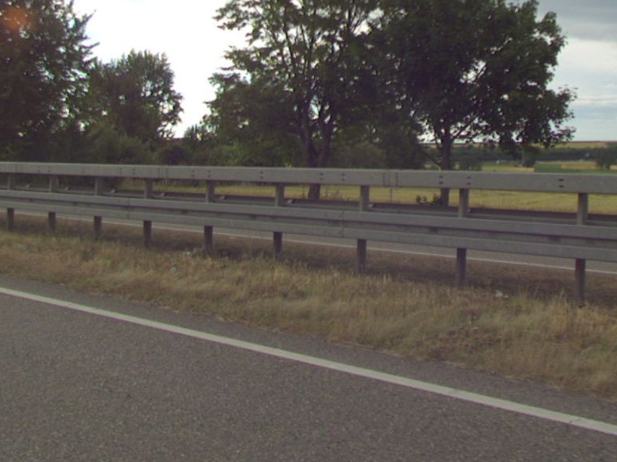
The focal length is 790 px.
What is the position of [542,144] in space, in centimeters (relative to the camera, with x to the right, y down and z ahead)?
(647, -235, 2210)

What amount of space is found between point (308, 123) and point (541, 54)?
28.0 feet

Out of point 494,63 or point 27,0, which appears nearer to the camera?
point 494,63

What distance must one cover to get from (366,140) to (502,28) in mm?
6962

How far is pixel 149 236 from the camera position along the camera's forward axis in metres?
12.8

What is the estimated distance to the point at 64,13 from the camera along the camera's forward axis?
39872mm

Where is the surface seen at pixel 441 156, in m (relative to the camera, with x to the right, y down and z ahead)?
(3.98, -2.18, 23.78)

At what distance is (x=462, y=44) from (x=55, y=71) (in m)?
21.2

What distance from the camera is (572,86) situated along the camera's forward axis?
69.8ft

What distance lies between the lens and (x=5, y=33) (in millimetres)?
36019

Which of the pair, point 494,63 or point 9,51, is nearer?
point 494,63

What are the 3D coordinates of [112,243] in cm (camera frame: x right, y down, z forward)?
(-303, 19, 1226)

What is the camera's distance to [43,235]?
1360 centimetres

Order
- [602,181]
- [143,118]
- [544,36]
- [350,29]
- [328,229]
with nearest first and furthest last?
[602,181] < [328,229] < [544,36] < [350,29] < [143,118]

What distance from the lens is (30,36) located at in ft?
116

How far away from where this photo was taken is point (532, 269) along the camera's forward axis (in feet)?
30.5

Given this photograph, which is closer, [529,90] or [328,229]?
[328,229]

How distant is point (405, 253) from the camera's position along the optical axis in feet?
35.5

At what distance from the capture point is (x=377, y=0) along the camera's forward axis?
970 inches

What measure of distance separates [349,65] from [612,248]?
16.9 m

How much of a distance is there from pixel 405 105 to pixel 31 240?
13427 millimetres

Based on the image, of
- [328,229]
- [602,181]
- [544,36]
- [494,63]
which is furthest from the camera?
[544,36]

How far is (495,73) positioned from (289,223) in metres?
13.0
